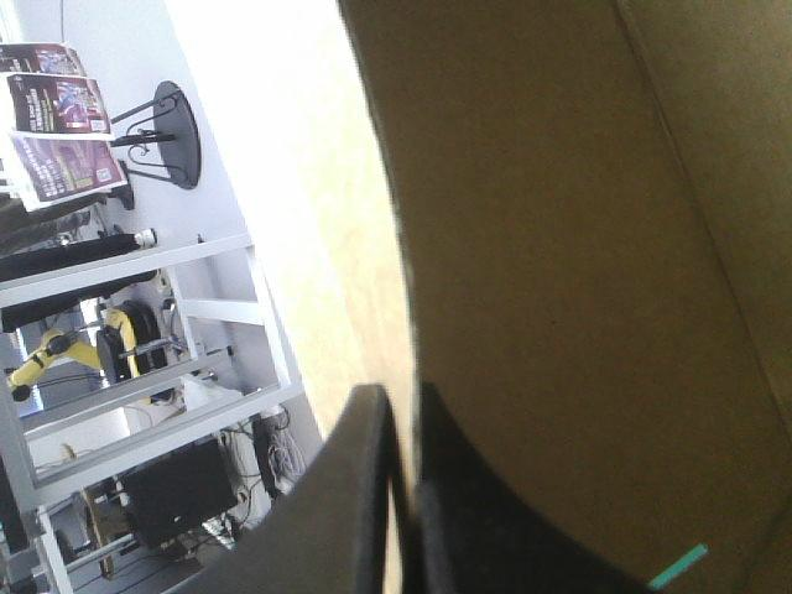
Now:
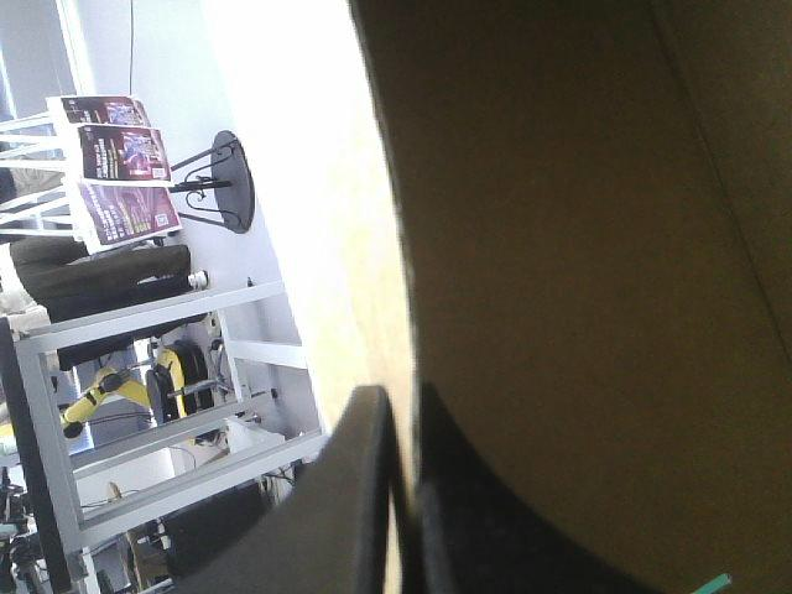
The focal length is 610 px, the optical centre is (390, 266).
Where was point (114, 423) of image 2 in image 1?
[64, 385]
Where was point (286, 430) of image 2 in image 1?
[243, 386]
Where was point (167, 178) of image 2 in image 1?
[107, 131]
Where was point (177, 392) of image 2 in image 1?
[129, 353]
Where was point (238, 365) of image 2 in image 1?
[191, 324]
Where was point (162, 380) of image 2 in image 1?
[113, 341]
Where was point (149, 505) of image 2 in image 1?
[104, 463]
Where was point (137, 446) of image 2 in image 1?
[90, 406]
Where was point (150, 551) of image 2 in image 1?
[108, 508]
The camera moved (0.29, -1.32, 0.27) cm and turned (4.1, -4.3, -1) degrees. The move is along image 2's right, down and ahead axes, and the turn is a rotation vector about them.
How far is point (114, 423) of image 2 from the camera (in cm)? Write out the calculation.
Same point in image 1: (64, 385)
Lens distortion: small
Corrected for the turn = (64, 385) rotated by (-4.1, 4.3, 1) degrees = (114, 421)
Shift in y = 421 - 423 = -2 px, too small to triangulate
Estimated depth ≈ 363.3 cm
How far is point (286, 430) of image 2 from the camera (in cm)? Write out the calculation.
Same point in image 1: (243, 386)
Lens distortion: small
Corrected for the turn = (243, 386) rotated by (-4.1, 4.3, 1) degrees = (286, 428)
Shift in y = 428 - 430 = -2 px, too small to triangulate
Estimated depth ≈ 288.5 cm
